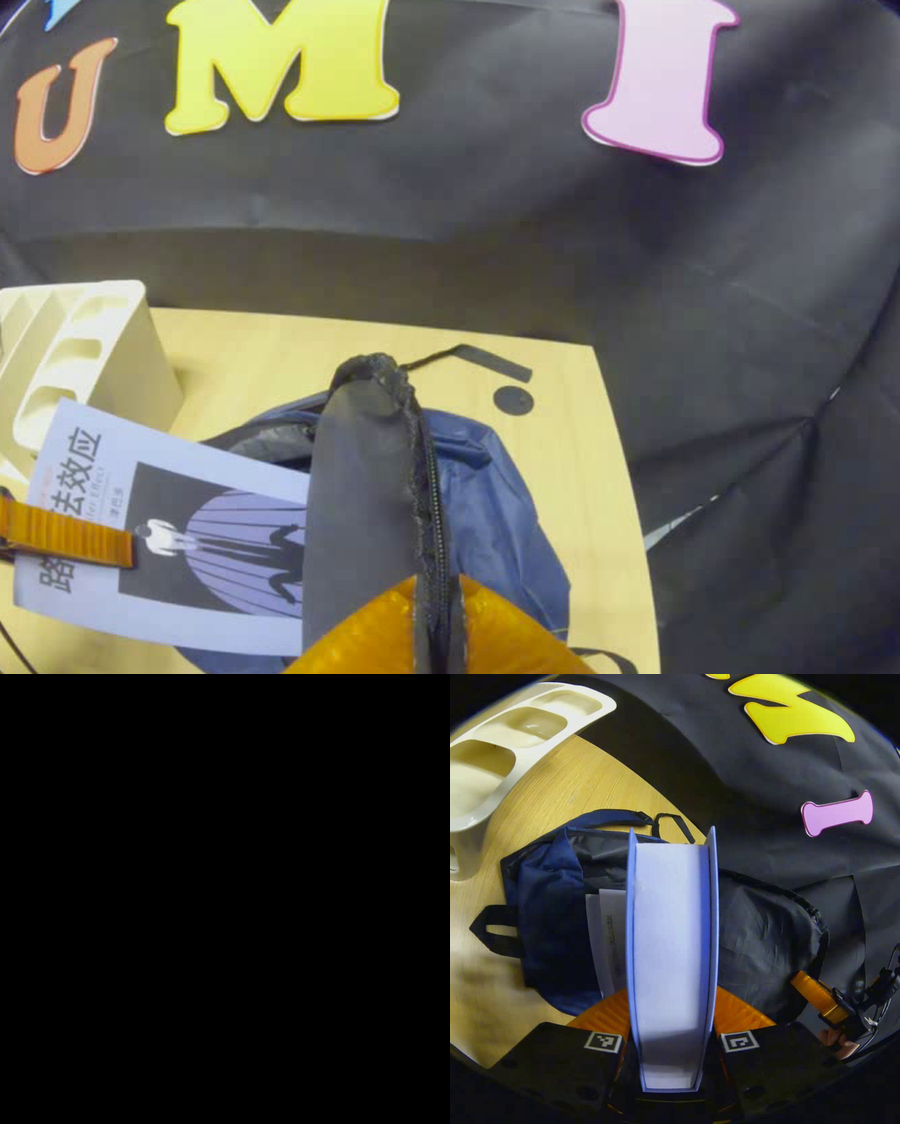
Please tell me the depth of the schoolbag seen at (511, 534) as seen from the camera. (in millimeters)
373 mm

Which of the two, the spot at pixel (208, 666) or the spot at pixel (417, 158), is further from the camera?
the spot at pixel (417, 158)

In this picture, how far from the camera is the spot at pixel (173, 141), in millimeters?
533 mm

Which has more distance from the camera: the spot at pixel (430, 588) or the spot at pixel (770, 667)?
the spot at pixel (770, 667)

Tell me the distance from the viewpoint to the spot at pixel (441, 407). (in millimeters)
583 mm

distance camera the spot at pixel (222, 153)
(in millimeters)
546 mm

